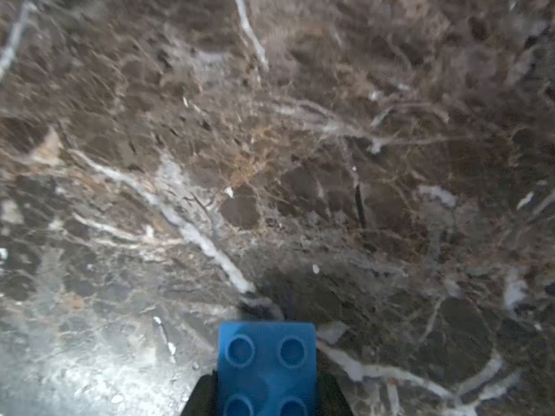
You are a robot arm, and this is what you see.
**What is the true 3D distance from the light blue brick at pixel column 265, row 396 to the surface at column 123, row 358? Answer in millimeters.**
70

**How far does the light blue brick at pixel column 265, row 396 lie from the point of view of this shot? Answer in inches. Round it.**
3

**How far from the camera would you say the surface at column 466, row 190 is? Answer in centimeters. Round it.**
13

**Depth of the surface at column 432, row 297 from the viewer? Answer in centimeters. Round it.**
13

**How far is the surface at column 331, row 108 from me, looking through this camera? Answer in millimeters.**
129

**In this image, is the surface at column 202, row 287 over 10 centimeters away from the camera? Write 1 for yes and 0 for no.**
1

